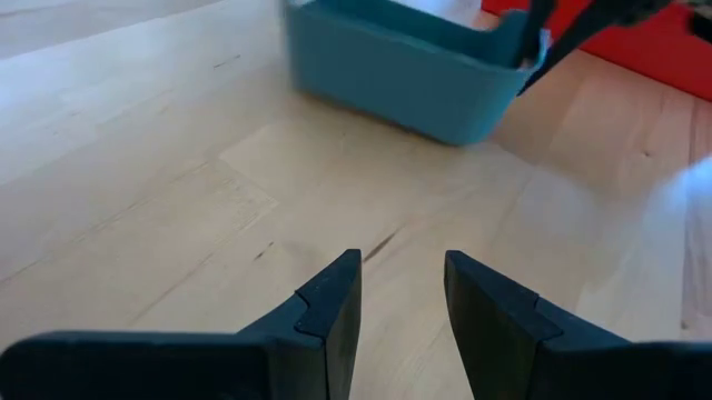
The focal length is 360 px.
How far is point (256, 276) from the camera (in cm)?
15.2
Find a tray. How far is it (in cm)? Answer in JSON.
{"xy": [401, 67], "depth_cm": 19.1}
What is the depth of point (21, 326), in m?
0.125
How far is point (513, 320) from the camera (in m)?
0.063
